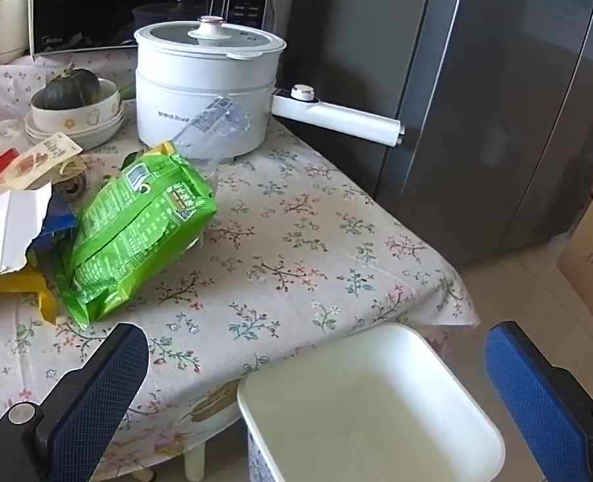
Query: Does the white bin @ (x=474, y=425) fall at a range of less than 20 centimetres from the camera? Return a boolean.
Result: False
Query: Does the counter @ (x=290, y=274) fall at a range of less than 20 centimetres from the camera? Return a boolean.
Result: False
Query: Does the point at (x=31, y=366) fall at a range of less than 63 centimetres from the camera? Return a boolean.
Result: True
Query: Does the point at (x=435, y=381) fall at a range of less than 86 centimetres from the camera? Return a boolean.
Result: True
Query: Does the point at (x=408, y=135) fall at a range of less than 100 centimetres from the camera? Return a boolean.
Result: True
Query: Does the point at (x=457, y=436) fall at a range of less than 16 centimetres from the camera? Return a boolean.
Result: False
